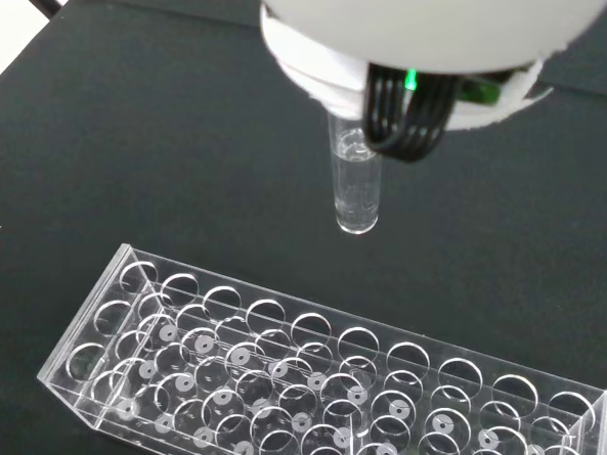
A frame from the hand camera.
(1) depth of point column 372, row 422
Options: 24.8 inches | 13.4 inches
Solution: 13.4 inches
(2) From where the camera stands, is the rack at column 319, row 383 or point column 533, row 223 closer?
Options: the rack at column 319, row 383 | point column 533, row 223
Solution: the rack at column 319, row 383
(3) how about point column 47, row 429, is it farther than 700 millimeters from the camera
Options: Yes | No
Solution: No
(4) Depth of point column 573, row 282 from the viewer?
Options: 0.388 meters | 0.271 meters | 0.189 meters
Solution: 0.388 meters
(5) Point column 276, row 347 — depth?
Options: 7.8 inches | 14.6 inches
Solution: 14.6 inches
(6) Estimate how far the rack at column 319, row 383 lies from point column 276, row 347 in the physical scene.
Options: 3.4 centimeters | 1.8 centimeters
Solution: 3.4 centimeters
